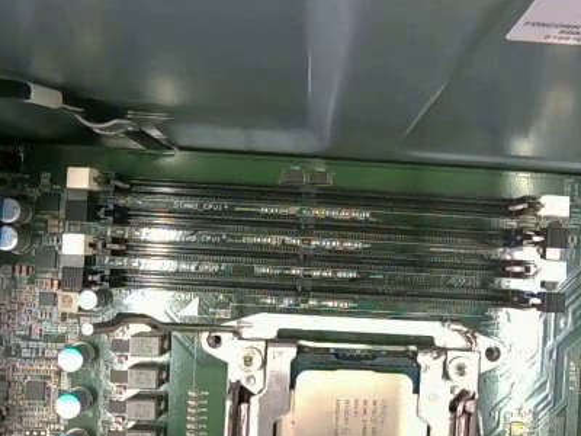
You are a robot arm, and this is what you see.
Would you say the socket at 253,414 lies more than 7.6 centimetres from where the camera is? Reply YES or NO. YES
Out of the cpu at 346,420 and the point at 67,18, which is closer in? the point at 67,18
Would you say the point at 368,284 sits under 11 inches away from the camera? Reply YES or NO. YES
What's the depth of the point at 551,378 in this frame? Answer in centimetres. 19.0 centimetres
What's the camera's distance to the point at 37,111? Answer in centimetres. 17.0 centimetres
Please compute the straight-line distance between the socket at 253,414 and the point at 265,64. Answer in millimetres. 115 millimetres
